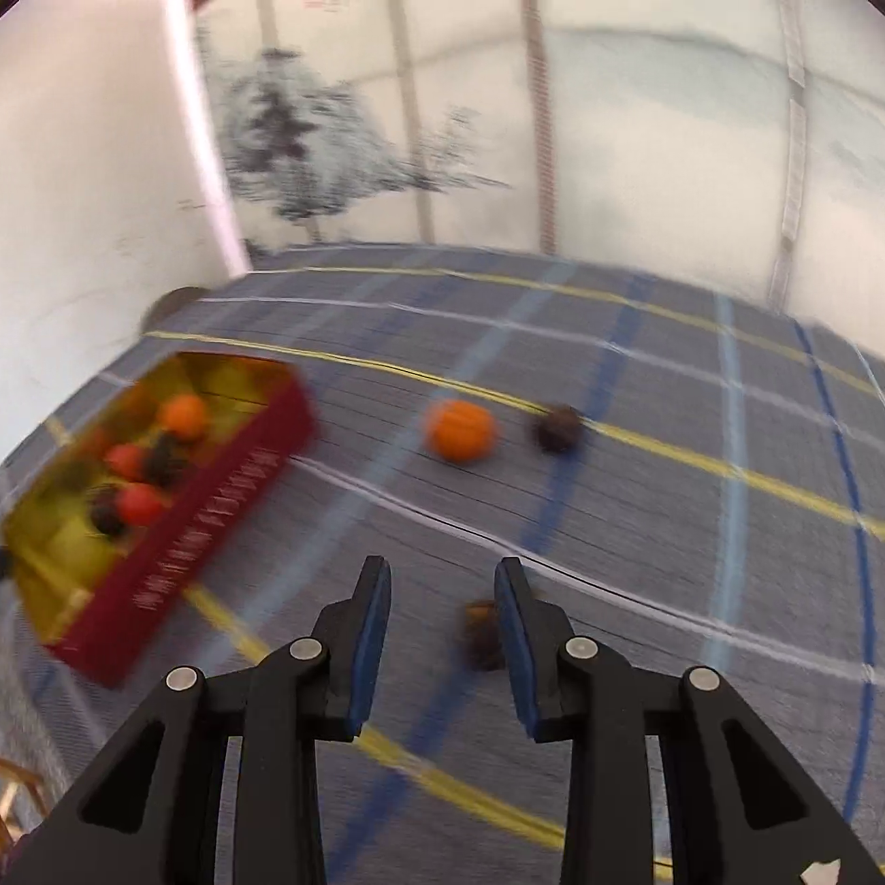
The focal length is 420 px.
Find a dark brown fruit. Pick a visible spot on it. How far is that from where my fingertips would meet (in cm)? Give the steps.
Where the fingertips would meet: at (444, 577), depth ≈ 12.9 cm
Dark brown fruit: at (559, 431), depth ≈ 23.0 cm
Ahead = object depth − fingertip depth = 23.0 − 12.9 = 10.1 cm
Right of the fingertips ≈ 6.5 cm
Down from the fingertips ≈ -5.4 cm
Distance = √(ahead² + right² + down²) = √(10.1² + 6.5² + (-5.4)²) = 13.2 cm
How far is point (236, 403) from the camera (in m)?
0.32
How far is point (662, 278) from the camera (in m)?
0.44
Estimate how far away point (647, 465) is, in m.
0.23
